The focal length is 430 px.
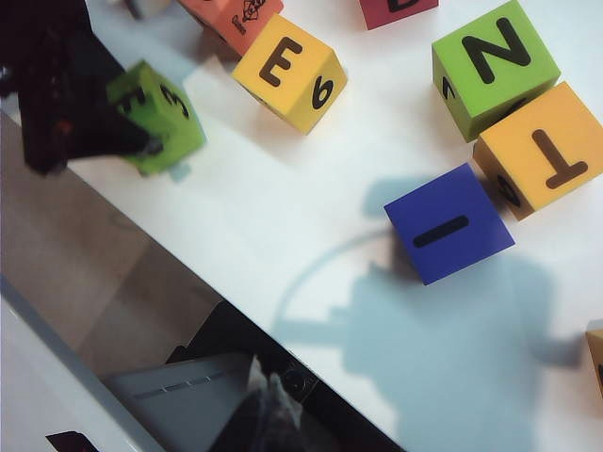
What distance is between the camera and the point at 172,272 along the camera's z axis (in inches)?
48.30

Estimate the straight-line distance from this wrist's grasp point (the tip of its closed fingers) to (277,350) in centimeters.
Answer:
90.6

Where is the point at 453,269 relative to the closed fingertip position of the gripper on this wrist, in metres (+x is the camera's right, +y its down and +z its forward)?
(0.088, -0.013, 0.135)

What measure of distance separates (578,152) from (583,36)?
103 millimetres

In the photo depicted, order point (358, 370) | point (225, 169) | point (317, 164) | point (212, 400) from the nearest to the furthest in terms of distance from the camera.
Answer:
point (358, 370)
point (317, 164)
point (225, 169)
point (212, 400)

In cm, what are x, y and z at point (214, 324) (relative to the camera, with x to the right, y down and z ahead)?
(-21.7, 23.5, 100.9)

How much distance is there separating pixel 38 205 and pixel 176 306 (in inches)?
24.05

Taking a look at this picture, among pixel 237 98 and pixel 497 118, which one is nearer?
pixel 497 118

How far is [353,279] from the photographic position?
29.6 cm

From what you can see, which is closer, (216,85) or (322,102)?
(322,102)

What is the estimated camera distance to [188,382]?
691mm

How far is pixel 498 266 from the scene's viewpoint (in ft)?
0.888

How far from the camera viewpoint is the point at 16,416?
0.406m

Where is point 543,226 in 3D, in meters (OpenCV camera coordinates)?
(0.146, 0.001, 0.266)

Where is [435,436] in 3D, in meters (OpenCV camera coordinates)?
(0.081, 0.133, 0.271)

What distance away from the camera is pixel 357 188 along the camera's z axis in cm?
30.3

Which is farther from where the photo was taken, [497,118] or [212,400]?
[212,400]

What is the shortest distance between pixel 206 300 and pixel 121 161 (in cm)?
87.3

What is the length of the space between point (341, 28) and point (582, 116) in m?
0.177

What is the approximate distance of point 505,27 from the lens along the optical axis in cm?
23.6

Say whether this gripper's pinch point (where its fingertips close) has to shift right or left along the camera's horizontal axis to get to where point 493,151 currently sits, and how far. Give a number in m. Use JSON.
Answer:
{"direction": "right", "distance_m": 0.109}

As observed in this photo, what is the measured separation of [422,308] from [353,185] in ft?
0.315

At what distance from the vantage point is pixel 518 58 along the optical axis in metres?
0.232

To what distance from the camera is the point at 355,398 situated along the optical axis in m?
0.287

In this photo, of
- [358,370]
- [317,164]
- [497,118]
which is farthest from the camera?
[317,164]

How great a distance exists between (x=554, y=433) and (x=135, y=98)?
34.2 centimetres

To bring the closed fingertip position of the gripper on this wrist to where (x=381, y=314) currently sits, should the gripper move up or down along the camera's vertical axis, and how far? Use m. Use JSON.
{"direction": "down", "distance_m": 0.024}
